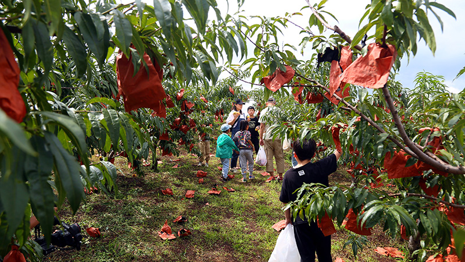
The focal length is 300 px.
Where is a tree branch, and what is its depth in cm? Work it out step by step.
Pixel: (360, 114)
Edges: (296, 73), (415, 154)
Apparent size = √((415 − 296)² + (154 − 73)²) = 144 px
Actual size ≈ 87.7 cm
Depth = focal length × actual size / apparent size = 300 × 87.7 / 144 = 182.7 cm
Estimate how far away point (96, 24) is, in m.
1.175
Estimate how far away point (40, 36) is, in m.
1.037
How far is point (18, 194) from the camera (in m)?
0.886
